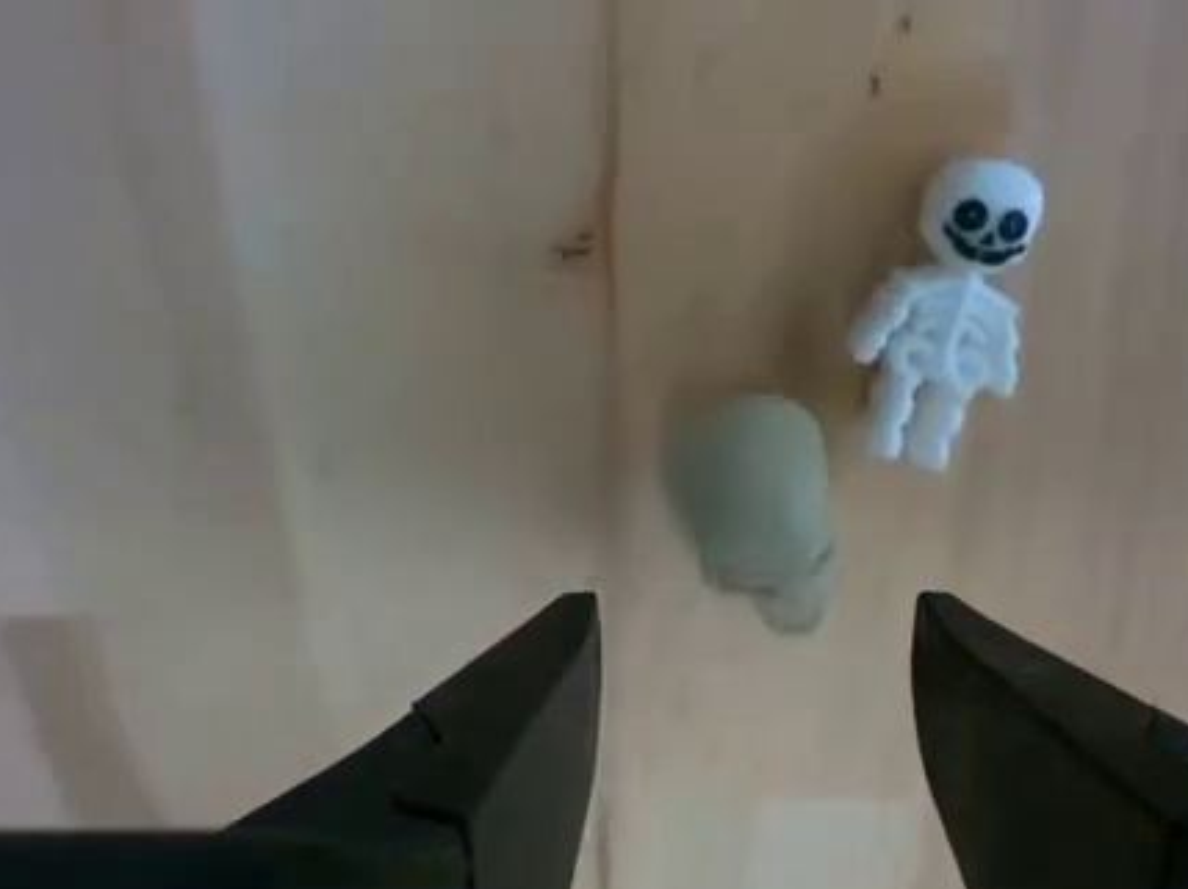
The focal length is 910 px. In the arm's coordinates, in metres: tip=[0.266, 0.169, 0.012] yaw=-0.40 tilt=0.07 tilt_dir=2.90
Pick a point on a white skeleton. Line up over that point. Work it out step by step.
White skeleton: pixel (937, 328)
Going straight down, the gripper lands at: (777, 610)
Error right in the image ≈ 0.015 m
Error up in the image ≈ 0.038 m
Image right, in the arm's axes = (cos(yaw), sin(yaw)) = (cos(-0.40), sin(-0.40)) = (0.921, -0.389)
Image up, in the arm's axes = (-sin(yaw), cos(yaw)) = (0.389, 0.921)
Move = error right × image right + error up × image up = 0.015 × (0.921, -0.389) + 0.038 × (0.389, 0.921) = (0.029, 0.029) m
Target = tip + move = (0.266, 0.169) + (0.029, 0.029) = (0.295, 0.198) m
Length of the move = √(0.029² + 0.029²) = 0.041 m
Lined up before moving (within 0.02 m)? 0.041 ≥ 0.02, so no
